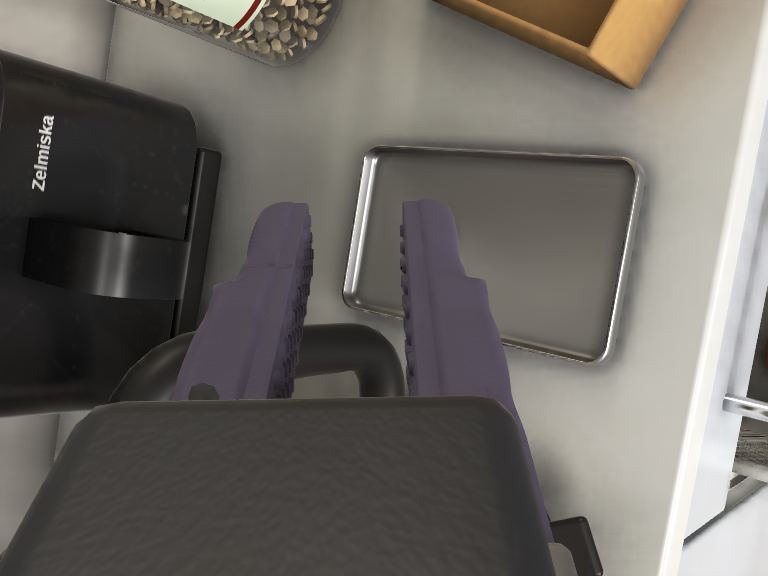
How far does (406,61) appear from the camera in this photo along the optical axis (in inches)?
17.07

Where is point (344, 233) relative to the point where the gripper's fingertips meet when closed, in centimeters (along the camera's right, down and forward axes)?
(-1.9, -2.2, 28.9)

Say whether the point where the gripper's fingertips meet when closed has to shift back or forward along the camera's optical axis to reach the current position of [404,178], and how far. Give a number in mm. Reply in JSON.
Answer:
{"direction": "forward", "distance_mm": 259}

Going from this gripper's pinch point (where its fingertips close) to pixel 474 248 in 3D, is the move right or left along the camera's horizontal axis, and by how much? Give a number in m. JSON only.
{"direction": "right", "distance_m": 0.056}

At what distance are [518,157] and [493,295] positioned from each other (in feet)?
0.243

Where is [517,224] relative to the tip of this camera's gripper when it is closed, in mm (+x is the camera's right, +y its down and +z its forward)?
(77, -21, 210)

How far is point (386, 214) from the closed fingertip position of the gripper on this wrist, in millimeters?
268

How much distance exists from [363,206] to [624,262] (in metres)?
0.168

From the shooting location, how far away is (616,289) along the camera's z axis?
1.094ft

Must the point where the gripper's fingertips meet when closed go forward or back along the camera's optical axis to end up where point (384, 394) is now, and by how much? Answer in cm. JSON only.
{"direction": "forward", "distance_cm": 17.6}

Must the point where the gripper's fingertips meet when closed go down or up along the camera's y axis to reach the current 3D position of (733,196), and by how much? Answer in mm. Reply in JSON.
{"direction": "up", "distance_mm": 28}

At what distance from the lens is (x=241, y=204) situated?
1.712ft

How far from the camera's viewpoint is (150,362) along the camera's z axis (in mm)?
248

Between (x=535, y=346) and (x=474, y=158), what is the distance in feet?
0.358

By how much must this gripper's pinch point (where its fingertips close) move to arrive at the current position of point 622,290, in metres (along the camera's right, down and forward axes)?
(0.118, 0.014, 0.169)

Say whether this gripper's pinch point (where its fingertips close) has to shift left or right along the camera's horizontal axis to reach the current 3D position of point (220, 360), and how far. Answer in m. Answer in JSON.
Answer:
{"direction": "left", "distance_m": 0.018}

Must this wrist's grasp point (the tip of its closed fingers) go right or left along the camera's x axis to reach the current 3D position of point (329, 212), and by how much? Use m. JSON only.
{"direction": "left", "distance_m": 0.029}

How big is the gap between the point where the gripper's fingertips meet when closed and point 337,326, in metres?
0.153

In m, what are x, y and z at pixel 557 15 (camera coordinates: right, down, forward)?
(0.089, -0.140, 0.370)

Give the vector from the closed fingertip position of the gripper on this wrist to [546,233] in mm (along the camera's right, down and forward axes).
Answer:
(90, -15, 200)
